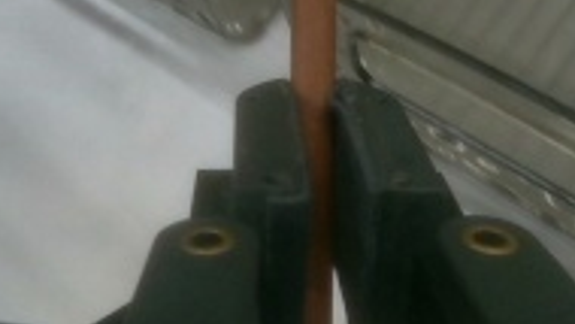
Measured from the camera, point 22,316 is 25cm away.
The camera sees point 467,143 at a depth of 20cm.
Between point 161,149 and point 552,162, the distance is 15cm.
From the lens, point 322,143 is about 9cm away.
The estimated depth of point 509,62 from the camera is 24cm.
